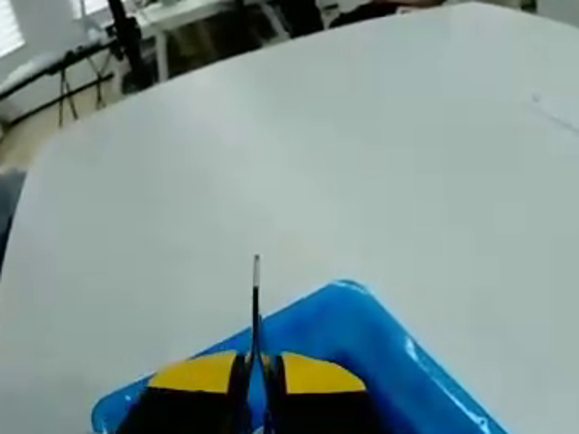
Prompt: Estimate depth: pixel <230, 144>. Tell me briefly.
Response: Maybe 36.4 cm.

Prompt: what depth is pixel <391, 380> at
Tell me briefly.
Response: About 13.3 cm from the camera.

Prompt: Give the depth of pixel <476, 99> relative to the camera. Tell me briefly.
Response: Estimated at 36.1 cm.

